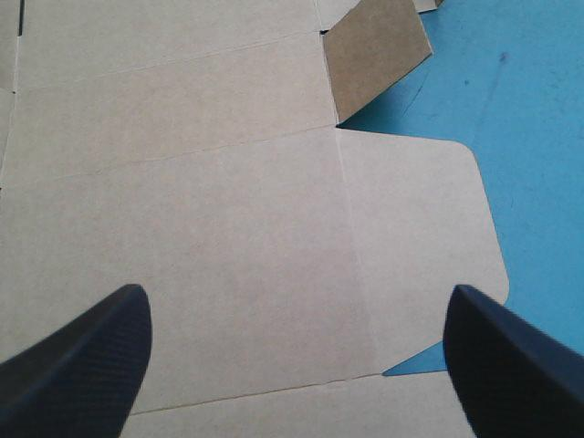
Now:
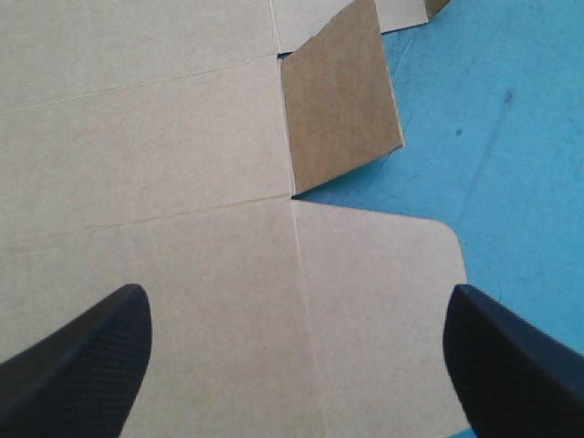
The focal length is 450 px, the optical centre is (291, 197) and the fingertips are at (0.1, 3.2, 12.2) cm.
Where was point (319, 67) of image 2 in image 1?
[358, 26]
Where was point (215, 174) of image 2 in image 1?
[271, 114]
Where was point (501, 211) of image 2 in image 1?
[505, 137]
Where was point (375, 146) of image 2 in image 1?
[409, 62]
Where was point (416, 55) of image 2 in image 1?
[429, 30]
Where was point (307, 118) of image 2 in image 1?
[348, 64]
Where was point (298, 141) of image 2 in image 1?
[341, 84]
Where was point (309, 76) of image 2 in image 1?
[349, 35]
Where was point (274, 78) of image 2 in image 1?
[317, 47]
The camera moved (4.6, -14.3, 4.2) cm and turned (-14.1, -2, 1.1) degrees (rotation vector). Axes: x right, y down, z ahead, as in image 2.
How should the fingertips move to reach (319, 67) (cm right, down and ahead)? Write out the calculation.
Match in image 1: (358, 26)
Lens distortion: small
Corrected for the turn = (358, 26) rotated by (14.1, 2, -1.1) degrees = (380, -120)
Disparity in y = -120 - 67 = -187 px
Pixels from centre = -120 - 197 = -317 px
Depth = (focal length · move down - pixels from centre · move ahead) / disparity = (450 · (-14.3) - (-317) · 4.2) / (-187) = (-6435 - (-1331.4)) / (-187) = -5103.6 / (-187) = 27.3 cm
Right of the camera = (x - centre x) · depth / focal length = (319 - 291) · 27.3 / 450 = 1.7 cm
Down from the camera = (y - centre y) · depth / focal length = (67 - 197) · 27.3 / 450 = -7.9 cm
From the fingertips = (right, down, depth) - fingertips = (1.7, -7.9, 27.3) - (0.1, 3.2, 12.2) = (1.6, -11.1, 15.1) cm
Between the fingers? no
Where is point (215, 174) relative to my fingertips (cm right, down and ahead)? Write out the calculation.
Match in image 1: (271, 114)
Lens distortion: small
Corrected for the turn = (271, 114) rotated by (14.1, 2, -1.1) degrees = (283, -8)
Disparity in y = -8 - 174 = -182 px
Pixels from centre = -8 - 197 = -205 px
Depth = (focal length · move down - pixels from centre · move ahead) / disparity = (450 · (-14.3) - (-205) · 4.2) / (-182) = (-6435 - (-861)) / (-182) = -5574 / (-182) = 30.6 cm
Right of the camera = (x - centre x) · depth / focal length = (215 - 291) · 30.6 / 450 = -5.2 cm
Down from the camera = (y - centre y) · depth / focal length = (174 - 197) · 30.6 / 450 = -1.6 cm
From the fingertips = (right, down, depth) - fingertips = (-5.2, -1.6, 30.6) - (0.1, 3.2, 12.2) = (-5.3, -4.8, 18.4) cm
Between the fingers? no
